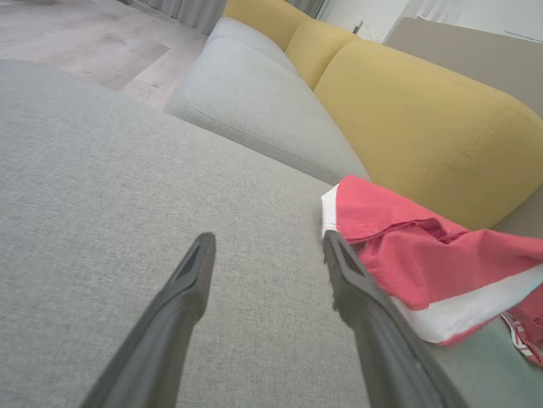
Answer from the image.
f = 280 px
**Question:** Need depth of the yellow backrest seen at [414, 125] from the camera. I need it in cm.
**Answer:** About 77.3 centimetres

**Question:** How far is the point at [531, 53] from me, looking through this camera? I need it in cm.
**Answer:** About 86.2 centimetres

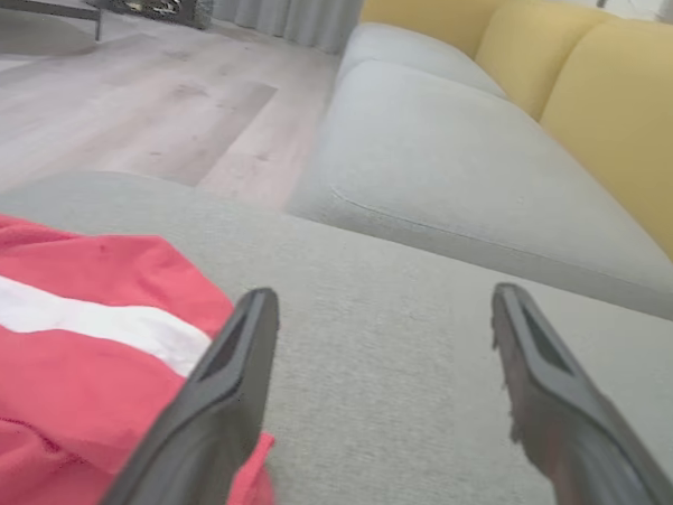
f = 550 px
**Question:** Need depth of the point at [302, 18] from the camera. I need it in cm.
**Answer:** About 358.3 centimetres

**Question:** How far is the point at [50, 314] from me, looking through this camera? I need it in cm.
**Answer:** About 27.2 centimetres

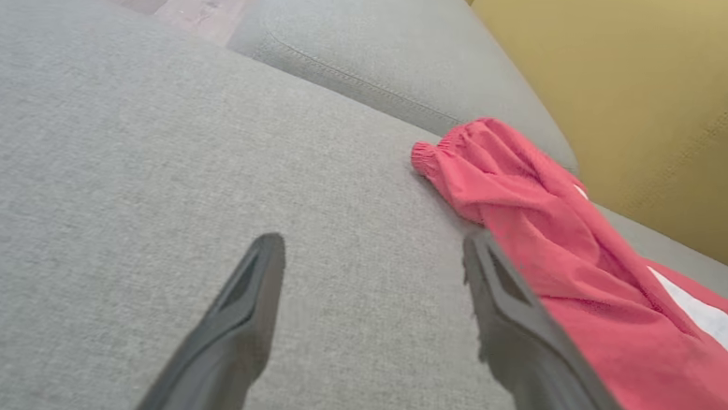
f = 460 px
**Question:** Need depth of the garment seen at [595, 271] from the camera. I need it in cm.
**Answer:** About 27.5 centimetres

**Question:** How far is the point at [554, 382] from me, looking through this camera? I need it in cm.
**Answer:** About 6.9 centimetres

